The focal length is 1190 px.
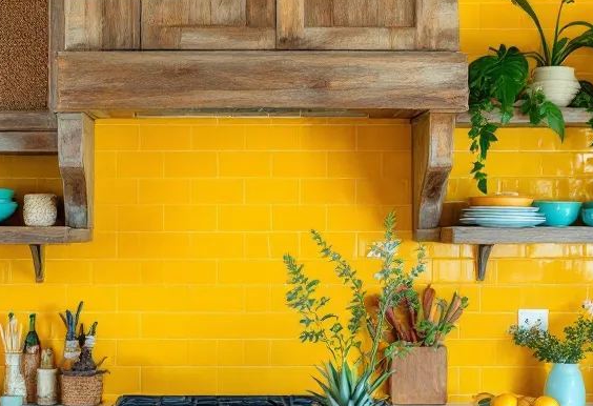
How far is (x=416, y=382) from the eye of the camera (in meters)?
4.72

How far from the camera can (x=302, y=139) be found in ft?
16.0

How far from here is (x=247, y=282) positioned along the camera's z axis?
15.9ft

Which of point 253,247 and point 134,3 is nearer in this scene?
point 134,3

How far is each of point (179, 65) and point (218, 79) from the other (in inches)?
5.4

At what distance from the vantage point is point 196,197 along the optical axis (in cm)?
484

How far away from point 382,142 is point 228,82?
40.9 inches

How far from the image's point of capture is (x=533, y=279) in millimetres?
4946

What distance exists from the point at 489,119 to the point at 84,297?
5.72ft

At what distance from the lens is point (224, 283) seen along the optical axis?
15.9 feet

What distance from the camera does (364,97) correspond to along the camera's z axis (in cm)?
408

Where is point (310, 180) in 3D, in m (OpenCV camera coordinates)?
(0.06, -0.09, 4.88)

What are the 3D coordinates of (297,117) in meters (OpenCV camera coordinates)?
(0.00, -0.34, 4.86)

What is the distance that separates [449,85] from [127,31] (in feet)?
3.63

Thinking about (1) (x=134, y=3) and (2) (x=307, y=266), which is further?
(2) (x=307, y=266)

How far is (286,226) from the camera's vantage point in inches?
192

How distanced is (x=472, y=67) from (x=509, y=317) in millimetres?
1047

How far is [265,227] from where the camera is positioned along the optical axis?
487 centimetres

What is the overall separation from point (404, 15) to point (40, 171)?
5.29 ft

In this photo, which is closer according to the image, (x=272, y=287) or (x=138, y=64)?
(x=138, y=64)

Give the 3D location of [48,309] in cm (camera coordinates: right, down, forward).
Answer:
(-101, 43, 479)
